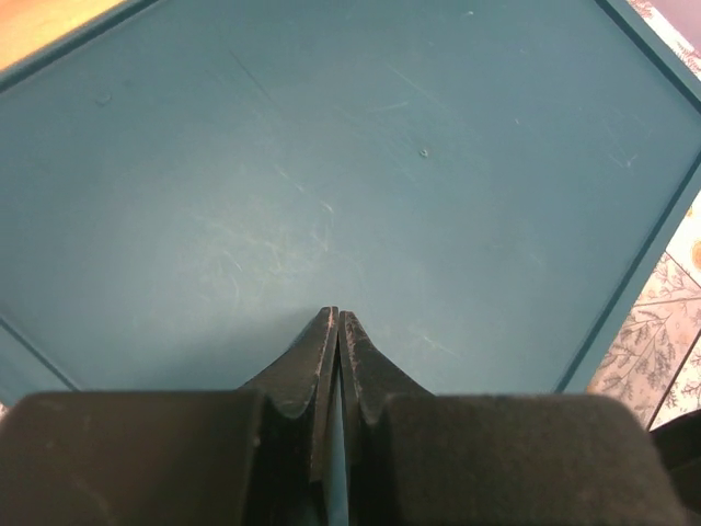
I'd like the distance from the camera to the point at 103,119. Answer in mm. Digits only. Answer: 146
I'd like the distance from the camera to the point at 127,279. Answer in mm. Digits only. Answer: 138
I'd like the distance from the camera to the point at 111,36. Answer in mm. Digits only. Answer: 153
